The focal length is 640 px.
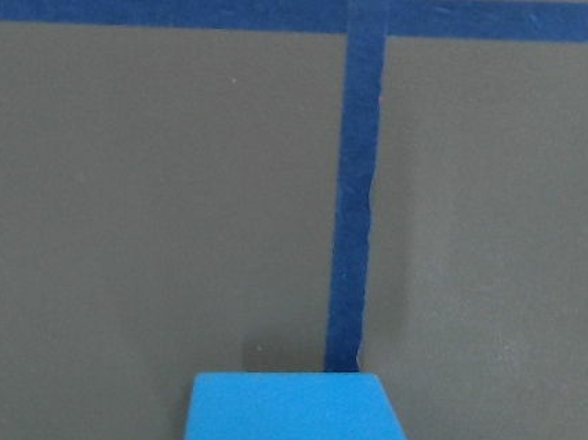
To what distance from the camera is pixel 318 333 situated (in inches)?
7.20

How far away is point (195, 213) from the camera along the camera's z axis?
174 mm

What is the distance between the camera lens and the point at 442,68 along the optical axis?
16.6 cm

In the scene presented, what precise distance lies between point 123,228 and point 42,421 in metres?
0.065

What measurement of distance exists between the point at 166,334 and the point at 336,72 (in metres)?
0.087

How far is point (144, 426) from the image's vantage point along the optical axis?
0.189m

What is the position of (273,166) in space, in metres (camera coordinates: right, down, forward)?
(-0.005, -0.015, 0.172)

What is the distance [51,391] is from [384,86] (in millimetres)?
129

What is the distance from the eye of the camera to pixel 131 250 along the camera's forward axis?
17.7 cm

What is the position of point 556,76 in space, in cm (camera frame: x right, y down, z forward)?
(6.7, -3.7, 16.7)

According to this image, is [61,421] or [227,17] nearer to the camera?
[227,17]

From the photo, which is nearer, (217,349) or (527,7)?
(527,7)

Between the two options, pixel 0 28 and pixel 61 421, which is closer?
pixel 0 28

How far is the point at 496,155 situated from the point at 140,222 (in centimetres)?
9.7

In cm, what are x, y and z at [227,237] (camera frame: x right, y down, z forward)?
(-1.9, 0.5, 17.6)

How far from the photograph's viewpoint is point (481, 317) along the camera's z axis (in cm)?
18.2

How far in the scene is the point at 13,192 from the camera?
0.173 metres

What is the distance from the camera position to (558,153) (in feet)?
0.564

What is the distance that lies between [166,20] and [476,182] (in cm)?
9.3

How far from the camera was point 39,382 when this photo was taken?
0.610ft

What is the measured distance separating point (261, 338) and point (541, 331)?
0.252 ft
